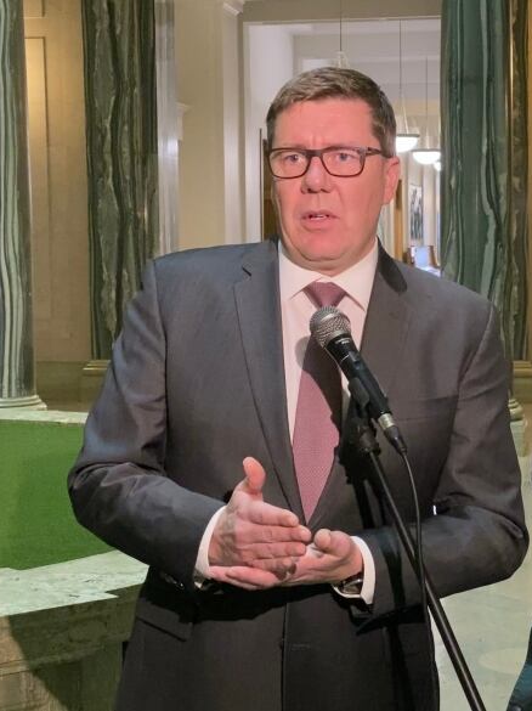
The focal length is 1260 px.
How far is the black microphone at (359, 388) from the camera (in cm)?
181.3
